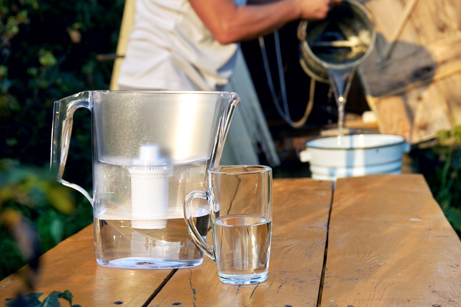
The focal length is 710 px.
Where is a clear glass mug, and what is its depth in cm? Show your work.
Location: (236, 221)
Edge pixels: (233, 165), (239, 284)
Size in the image = sqrt((239 - 233)**2 + (284 - 165)**2) = 119 px
Physical size ~ 15.5 cm
Distance = focal length * physical size / size in the image = 710 * 15.5 / 119 = 92.5 cm
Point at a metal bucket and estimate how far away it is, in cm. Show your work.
Location: (355, 155)
Edge pixels: (301, 160), (408, 151)
Size in the image = sqrt((408 - 301)**2 + (160 - 151)**2) = 107 px
Physical size ~ 30.0 cm
Distance = focal length * physical size / size in the image = 710 * 30.0 / 107 = 199.1 cm
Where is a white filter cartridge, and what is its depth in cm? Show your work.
Location: (149, 190)
Edge pixels: (149, 228), (150, 145)
Size in the image = sqrt((150 - 149)**2 + (228 - 145)**2) = 83 px
Physical size ~ 11.5 cm
Distance = focal length * physical size / size in the image = 710 * 11.5 / 83 = 98.4 cm
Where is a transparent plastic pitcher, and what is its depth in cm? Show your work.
Location: (146, 169)
Edge pixels: (141, 267), (150, 92)
Size in the image = sqrt((150 - 141)**2 + (267 - 92)**2) = 175 px
Physical size ~ 24.4 cm
Distance = focal length * physical size / size in the image = 710 * 24.4 / 175 = 99.0 cm
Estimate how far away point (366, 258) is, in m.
1.026
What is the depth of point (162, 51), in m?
1.862
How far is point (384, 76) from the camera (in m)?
2.913
